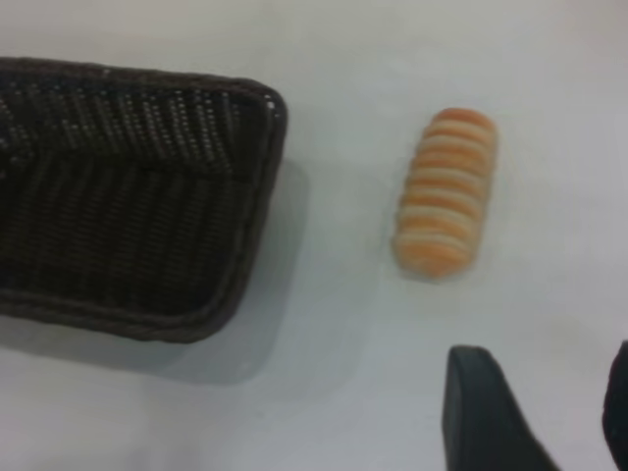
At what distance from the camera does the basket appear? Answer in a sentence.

Measured from the camera, the basket is 400 millimetres away.

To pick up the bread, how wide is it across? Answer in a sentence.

Width-wise, the bread comes in at 63 millimetres.

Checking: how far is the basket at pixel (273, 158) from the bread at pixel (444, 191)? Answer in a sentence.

distance from the basket to the bread is roughly 131 millimetres

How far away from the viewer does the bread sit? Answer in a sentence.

From the viewpoint of this photo, the bread is 440 millimetres away.

